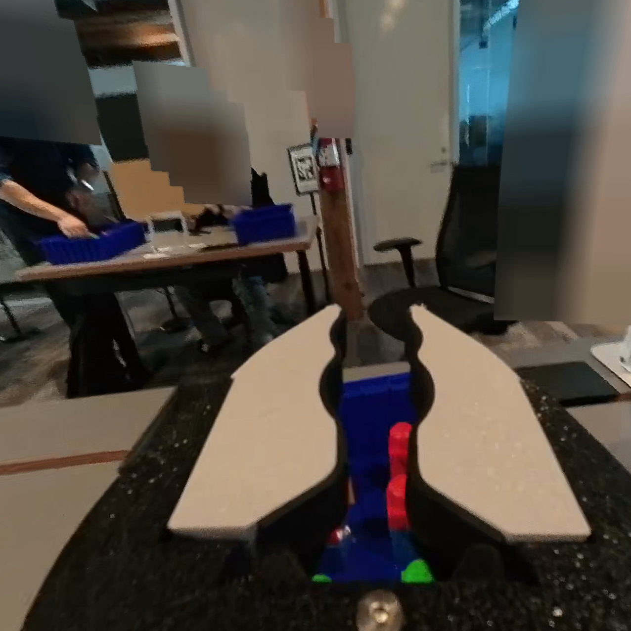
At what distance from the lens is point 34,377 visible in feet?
9.08

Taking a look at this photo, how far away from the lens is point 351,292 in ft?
8.87

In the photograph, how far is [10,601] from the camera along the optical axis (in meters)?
0.40

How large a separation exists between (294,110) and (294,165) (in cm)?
104.2

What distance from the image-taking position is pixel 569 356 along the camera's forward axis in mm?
602

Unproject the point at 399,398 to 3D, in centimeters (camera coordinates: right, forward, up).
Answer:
(10.2, 44.9, -9.8)

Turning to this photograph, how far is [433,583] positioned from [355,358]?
225.0 centimetres

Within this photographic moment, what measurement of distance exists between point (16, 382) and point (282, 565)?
3243 mm

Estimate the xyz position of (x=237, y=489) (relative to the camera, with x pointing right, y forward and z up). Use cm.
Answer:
(-1.3, 7.0, -3.1)

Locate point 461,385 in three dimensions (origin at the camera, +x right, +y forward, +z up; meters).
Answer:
(0.035, 0.088, -0.017)

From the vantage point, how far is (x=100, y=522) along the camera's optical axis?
68mm

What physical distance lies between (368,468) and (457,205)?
1.60 meters

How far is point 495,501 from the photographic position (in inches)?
2.43

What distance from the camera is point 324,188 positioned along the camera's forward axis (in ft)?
7.87

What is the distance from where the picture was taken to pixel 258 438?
0.263 feet

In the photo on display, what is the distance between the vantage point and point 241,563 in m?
0.06
